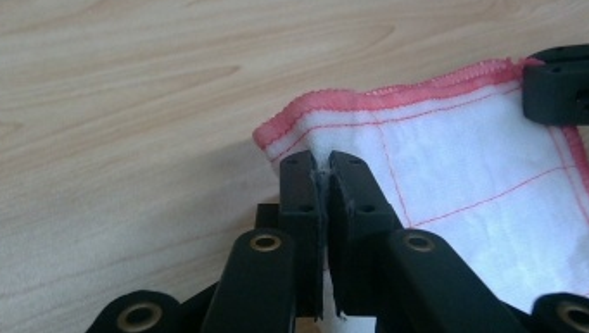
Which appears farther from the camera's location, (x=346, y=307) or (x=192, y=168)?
(x=192, y=168)

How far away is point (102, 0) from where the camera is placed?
0.181 meters

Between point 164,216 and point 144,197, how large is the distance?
0.036 feet

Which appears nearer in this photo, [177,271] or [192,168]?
[177,271]

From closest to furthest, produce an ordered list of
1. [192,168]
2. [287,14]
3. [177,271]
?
[177,271] → [192,168] → [287,14]

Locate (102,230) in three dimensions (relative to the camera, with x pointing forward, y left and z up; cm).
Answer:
(12.8, 6.7, -2.2)

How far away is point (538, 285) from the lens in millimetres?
146

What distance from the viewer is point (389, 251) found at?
0.070m

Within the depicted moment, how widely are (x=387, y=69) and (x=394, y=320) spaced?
0.513 ft

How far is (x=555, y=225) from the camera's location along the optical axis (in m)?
0.158

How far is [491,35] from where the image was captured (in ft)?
0.778

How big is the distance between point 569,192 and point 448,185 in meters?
0.063

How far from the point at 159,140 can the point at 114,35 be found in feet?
0.205

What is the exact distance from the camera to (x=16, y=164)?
0.132m

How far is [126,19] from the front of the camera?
0.178 metres

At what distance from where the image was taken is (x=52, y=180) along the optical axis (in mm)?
133

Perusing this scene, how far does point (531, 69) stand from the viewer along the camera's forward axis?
0.146 metres

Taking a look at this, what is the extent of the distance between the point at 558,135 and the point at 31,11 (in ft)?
0.794

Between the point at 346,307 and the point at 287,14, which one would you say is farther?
the point at 287,14

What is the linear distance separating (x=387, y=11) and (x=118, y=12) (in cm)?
15.0

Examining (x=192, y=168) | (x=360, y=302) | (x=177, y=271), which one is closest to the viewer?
(x=360, y=302)

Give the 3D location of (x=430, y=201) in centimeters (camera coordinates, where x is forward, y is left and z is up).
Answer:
(14.1, -5.1, -1.3)

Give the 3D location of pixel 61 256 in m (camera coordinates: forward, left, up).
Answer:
(0.121, 0.077, -0.030)
